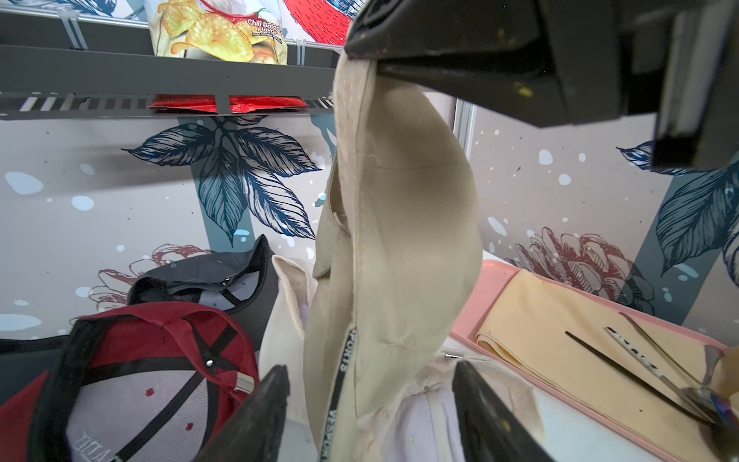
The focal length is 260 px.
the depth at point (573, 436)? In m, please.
About 0.303 m.
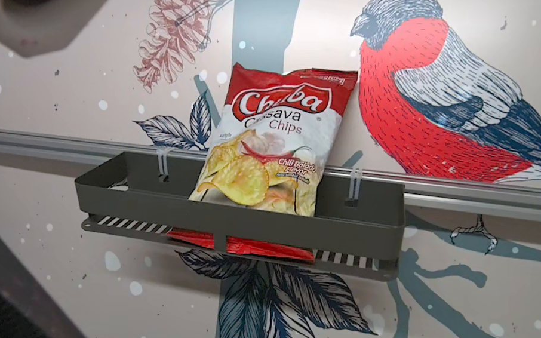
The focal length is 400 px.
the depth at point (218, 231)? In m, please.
About 0.454 m.
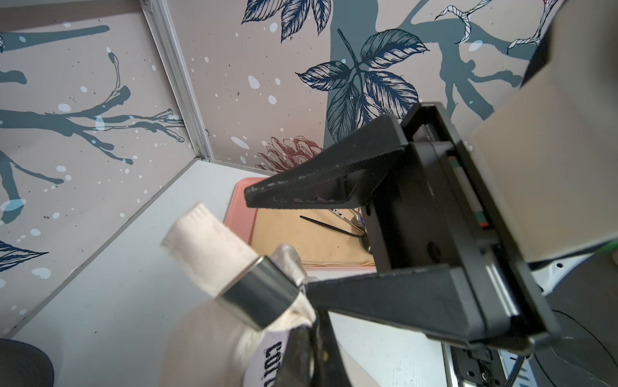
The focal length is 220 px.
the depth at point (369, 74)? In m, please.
About 0.493 m.
